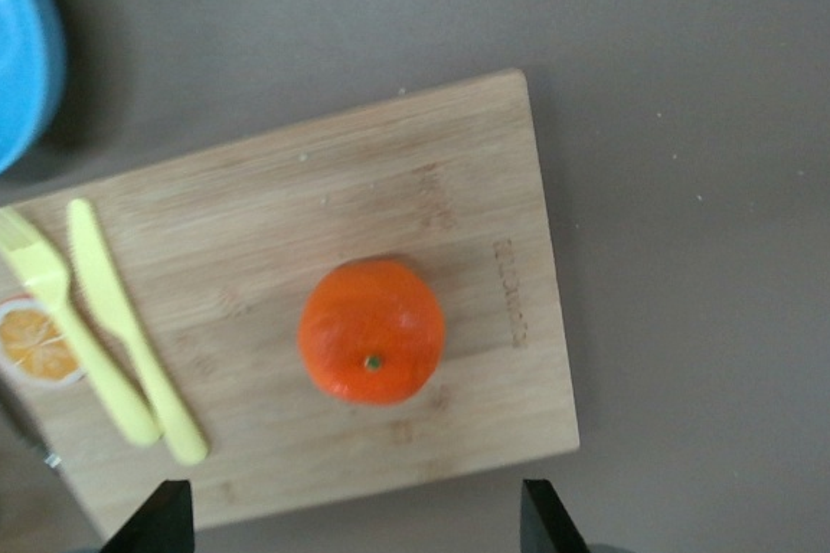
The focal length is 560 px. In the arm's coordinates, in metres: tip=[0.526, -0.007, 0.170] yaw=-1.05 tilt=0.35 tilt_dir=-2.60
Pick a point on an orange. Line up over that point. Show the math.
Orange: at (371, 324)
Where the gripper would land: (368, 319)
Error right in the image ≈ 0.001 m
Error up in the image ≈ -0.003 m
Image right, in the arm's axes = (cos(yaw), sin(yaw)) = (cos(-1.05), sin(-1.05)) = (0.498, -0.867)
Image up, in the arm's axes = (-sin(yaw), cos(yaw)) = (0.867, 0.498)
Move = error right × image right + error up × image up = 0.001 × (0.498, -0.867) + (-0.003) × (0.867, 0.498) = (-0.002, -0.002) m
Goal = tip + move = (0.526, -0.007) + (-0.002, -0.002) = (0.524, -0.009) m
Distance to move = √((-0.002)² + (-0.002)²) = 0.003 m
Lined up already (within 0.02 m)? 0.003 < 0.02, so yes
